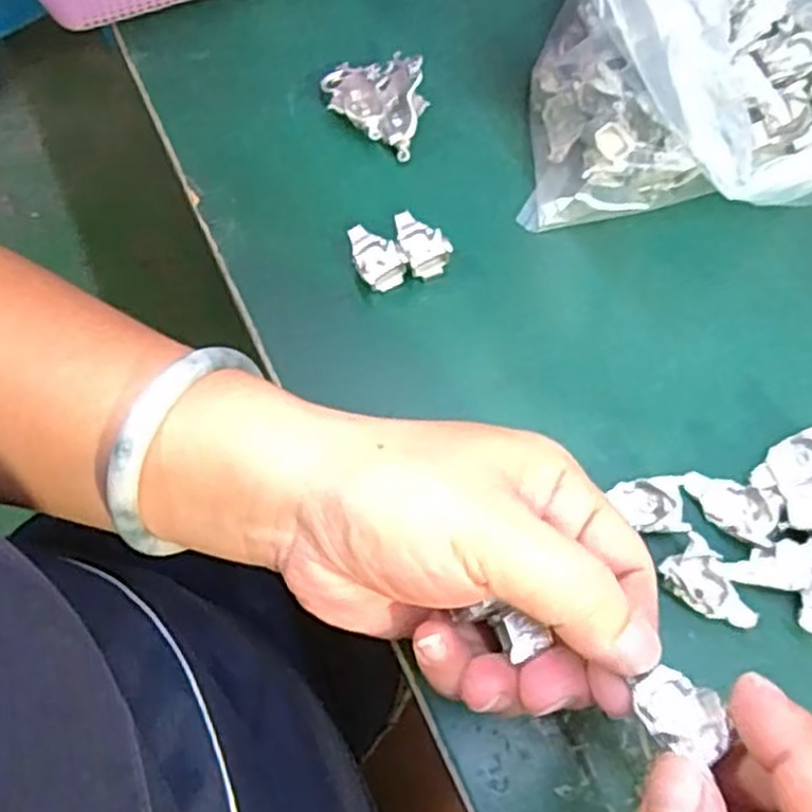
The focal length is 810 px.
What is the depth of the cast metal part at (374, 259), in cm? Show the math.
Edges: (377, 234), (377, 293)
True size: about 2.3 cm
Apparent size = 293 - 234 = 59 px
Distance from the camera = focal length * true size / apparent size = 810 * 2.3 / 59 = 31.6 cm
